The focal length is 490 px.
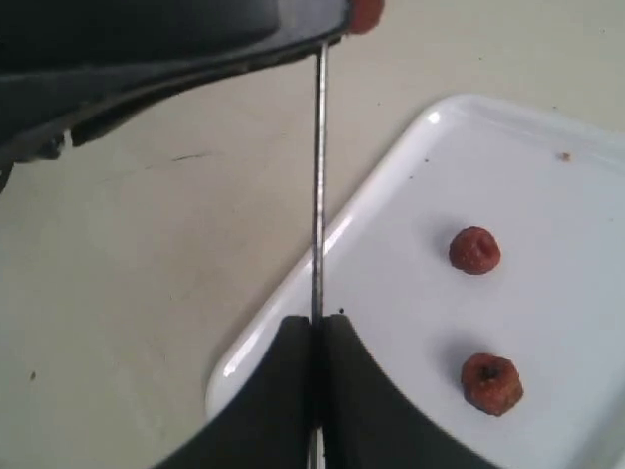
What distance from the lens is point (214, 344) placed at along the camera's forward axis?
330mm

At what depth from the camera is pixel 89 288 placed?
1.419 feet

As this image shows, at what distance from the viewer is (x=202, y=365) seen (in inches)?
12.87

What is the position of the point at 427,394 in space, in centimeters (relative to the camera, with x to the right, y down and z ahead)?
(5.5, 7.7, 24.1)

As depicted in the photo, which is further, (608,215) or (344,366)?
(608,215)

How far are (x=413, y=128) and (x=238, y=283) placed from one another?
0.515 ft

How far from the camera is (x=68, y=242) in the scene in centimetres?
48.3

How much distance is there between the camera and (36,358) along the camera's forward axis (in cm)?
42.8

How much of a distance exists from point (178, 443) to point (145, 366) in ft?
0.22

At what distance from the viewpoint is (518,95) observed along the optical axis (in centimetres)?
29.2

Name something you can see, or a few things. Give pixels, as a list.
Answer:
- thin grey metal skewer [319, 184]

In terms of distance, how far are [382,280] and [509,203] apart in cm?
8.0

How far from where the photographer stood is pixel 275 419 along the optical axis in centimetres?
7.5

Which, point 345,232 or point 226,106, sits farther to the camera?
point 226,106

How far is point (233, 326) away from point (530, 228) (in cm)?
19.1

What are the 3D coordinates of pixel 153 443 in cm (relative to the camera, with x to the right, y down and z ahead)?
(-10.1, 13.3, 32.1)

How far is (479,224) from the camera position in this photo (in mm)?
266

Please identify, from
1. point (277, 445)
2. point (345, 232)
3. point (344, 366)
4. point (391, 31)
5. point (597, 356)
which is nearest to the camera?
point (277, 445)
